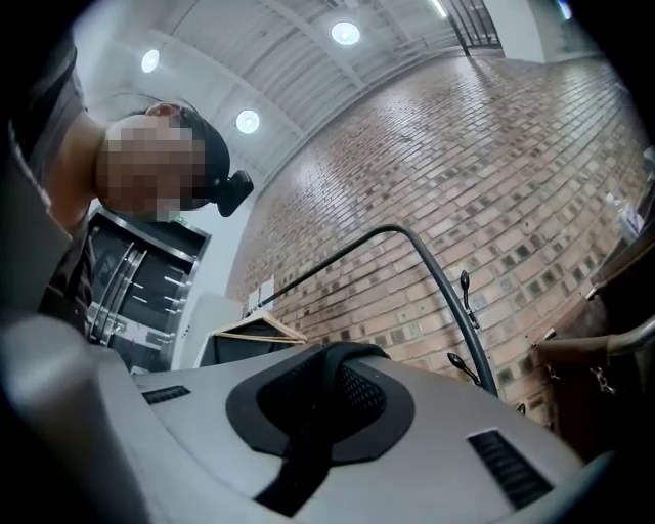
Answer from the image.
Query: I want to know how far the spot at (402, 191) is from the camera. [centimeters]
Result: It's roughly 75.1 cm from the lens.
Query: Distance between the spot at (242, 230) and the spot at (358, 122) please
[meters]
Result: Somewhere around 2.944 m.
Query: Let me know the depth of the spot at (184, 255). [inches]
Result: Maybe 76.1 in.
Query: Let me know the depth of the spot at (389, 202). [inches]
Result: Maybe 30.9 in.
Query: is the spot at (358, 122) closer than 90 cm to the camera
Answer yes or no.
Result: No
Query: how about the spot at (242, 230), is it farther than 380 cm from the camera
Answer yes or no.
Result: No
